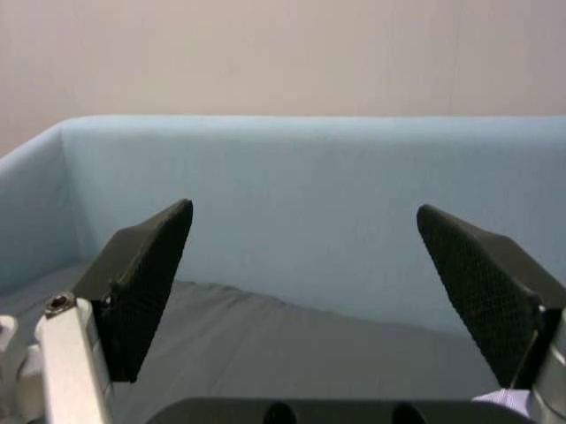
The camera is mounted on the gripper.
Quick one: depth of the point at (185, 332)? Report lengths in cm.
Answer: roughly 60.2 cm
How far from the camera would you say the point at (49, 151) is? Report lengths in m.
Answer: roughly 0.906 m
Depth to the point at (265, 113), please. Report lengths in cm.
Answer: roughly 84.3 cm
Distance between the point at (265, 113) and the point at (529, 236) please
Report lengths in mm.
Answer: roughly 673 mm
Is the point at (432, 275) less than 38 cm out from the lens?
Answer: nope
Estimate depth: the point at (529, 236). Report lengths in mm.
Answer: roughly 599 mm
